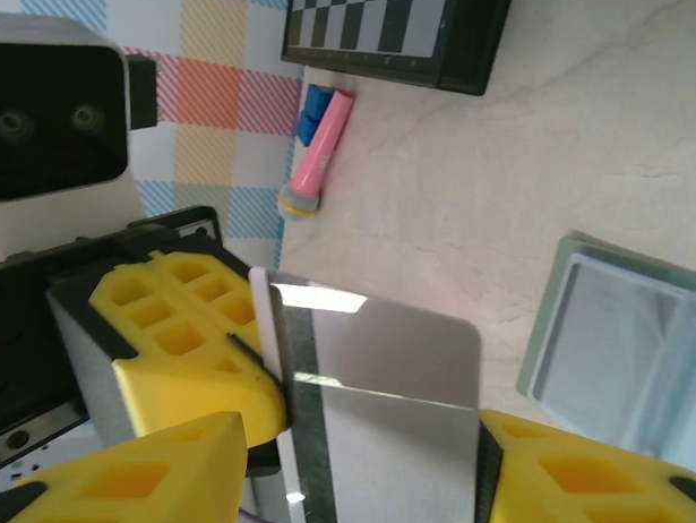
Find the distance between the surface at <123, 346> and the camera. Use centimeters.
The surface at <123, 346> sits about 10.3 cm away.
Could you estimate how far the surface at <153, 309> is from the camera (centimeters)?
That's 11.7 cm.
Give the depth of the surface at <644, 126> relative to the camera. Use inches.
Around 8.7 in.
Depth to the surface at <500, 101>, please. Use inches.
About 12.1 in from the camera.
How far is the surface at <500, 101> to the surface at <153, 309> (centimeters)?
Roughly 27.5 cm in a straight line.
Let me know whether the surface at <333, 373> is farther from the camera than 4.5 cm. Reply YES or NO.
YES
